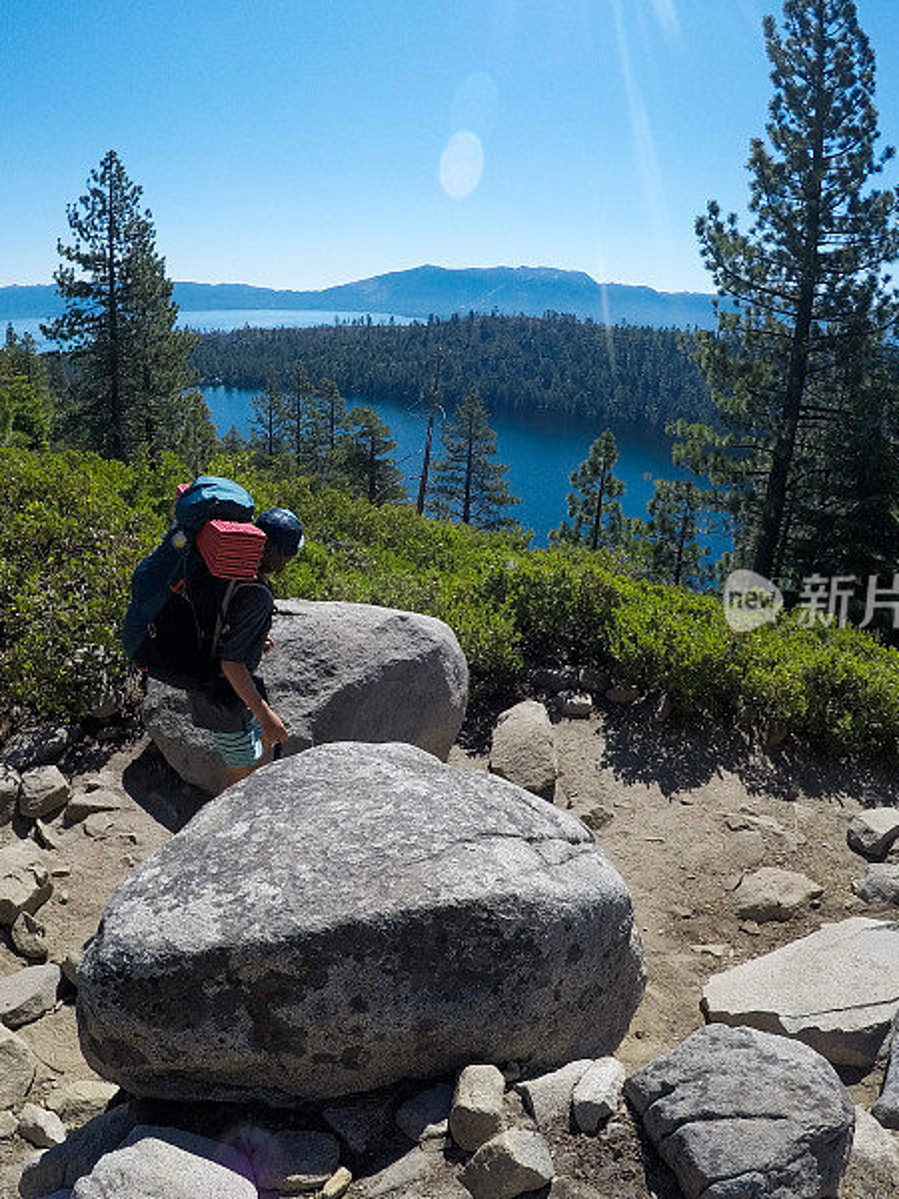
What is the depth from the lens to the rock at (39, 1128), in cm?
363.3
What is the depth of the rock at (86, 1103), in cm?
379.3
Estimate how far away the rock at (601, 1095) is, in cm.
333.6
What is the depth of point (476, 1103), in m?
3.271
